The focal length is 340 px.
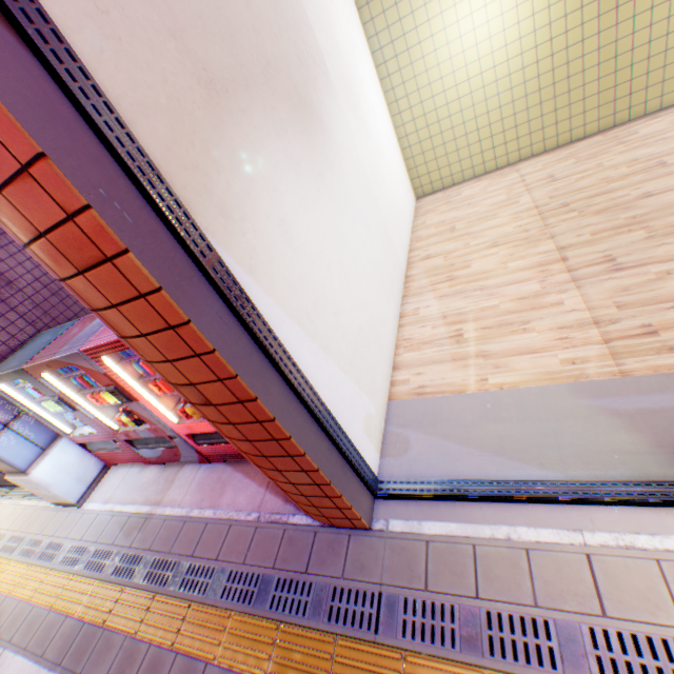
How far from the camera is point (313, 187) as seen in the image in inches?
124

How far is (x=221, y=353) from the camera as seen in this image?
5.74 feet

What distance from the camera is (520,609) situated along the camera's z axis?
2.12 metres

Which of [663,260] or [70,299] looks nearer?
[663,260]

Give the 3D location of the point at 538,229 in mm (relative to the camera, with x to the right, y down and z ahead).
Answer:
(3081, -1649, 5148)

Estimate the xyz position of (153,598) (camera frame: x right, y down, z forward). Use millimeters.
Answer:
(-1787, 2545, 3277)

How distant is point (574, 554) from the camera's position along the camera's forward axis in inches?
86.8

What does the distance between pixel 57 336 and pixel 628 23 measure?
9901 mm

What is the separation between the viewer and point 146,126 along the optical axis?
160cm

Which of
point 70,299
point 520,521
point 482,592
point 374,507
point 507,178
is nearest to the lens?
point 482,592

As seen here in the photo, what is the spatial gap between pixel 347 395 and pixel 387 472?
901mm

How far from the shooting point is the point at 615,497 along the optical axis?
7.44 ft

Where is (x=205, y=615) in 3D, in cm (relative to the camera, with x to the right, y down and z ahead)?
(-114, 243, 294)

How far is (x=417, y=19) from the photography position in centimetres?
614

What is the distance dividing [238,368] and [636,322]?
3.74m

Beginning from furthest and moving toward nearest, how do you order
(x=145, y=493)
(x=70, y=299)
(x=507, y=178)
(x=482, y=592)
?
(x=507, y=178)
(x=70, y=299)
(x=145, y=493)
(x=482, y=592)

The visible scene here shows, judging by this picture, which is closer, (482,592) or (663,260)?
(482,592)

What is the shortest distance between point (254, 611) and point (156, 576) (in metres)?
1.35

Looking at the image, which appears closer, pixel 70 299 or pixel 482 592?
pixel 482 592

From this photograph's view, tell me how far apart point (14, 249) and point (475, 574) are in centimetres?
683

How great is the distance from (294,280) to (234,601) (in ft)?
9.21

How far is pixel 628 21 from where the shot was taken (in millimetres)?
5605

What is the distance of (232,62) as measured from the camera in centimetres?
234
